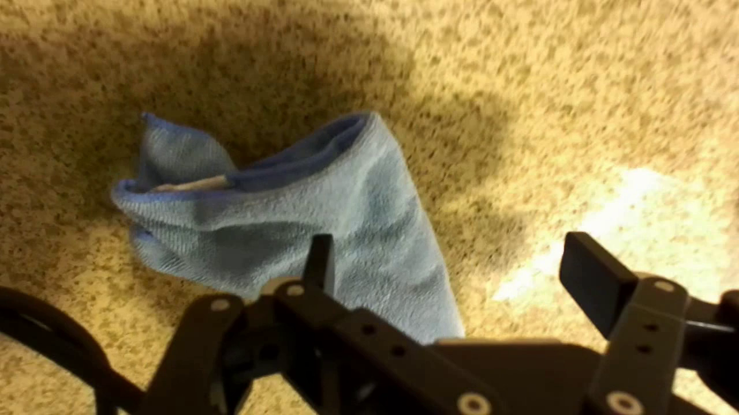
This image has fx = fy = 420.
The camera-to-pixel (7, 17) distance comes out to 8.4 inches.
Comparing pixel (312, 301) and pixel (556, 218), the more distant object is pixel (556, 218).
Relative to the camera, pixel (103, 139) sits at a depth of 9.6 inches.
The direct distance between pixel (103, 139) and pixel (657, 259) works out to 14.4 inches.
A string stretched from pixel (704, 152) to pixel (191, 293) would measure 13.6 inches.
